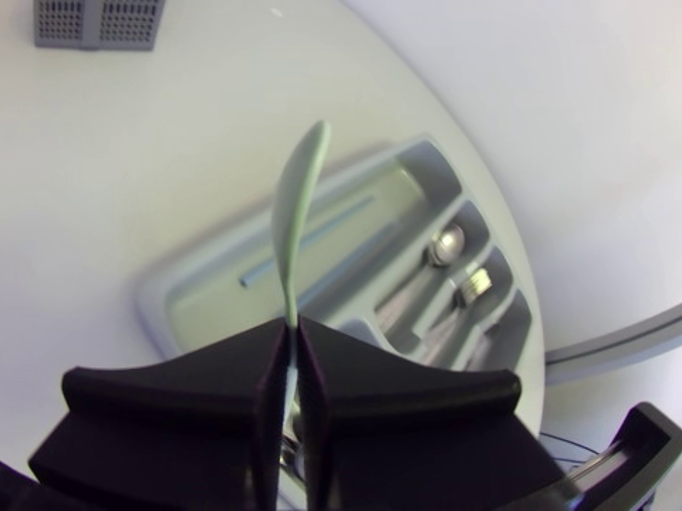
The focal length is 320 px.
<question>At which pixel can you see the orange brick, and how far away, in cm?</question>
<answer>Not found</answer>
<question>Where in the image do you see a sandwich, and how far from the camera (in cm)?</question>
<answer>Not visible</answer>
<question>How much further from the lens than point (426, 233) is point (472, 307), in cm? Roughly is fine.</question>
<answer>7</answer>
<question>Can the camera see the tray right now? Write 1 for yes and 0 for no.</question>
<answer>1</answer>
